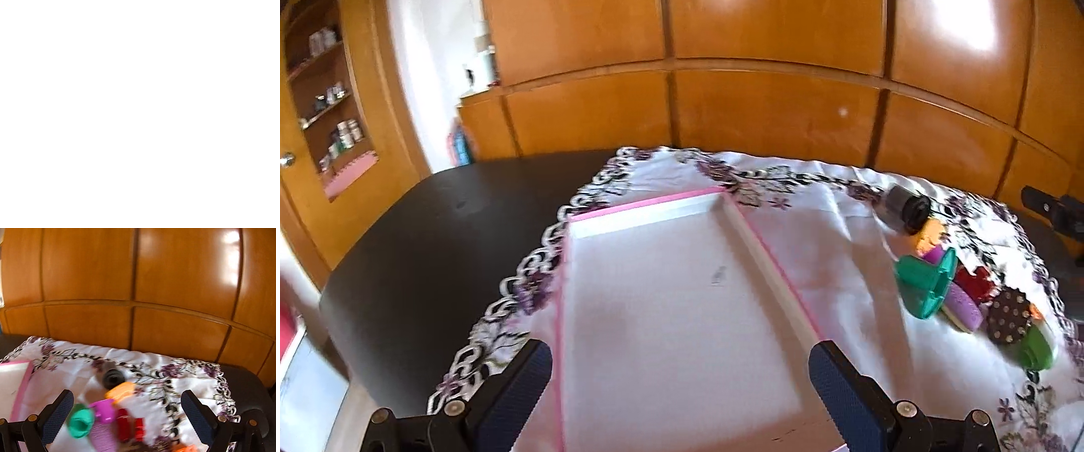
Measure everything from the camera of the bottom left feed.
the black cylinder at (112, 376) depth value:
29.4 cm
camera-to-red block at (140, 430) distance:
19.4 cm
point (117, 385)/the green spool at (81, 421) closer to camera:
The green spool at (81, 421)
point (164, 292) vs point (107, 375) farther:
Point (164, 292)
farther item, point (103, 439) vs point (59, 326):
Point (59, 326)
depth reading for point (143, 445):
14.8 cm
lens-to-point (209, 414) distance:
6.8 cm
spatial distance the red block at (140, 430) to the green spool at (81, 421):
10.7 cm
